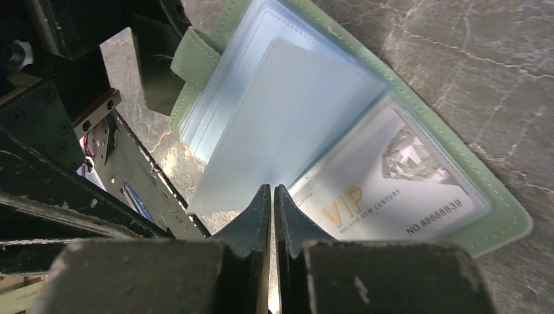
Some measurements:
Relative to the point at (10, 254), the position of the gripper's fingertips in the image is higher.
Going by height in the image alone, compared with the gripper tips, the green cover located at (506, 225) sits lower.
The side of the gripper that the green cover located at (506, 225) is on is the right.
